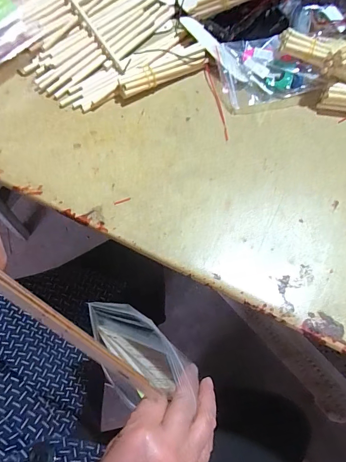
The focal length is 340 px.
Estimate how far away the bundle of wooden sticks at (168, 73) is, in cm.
35.7
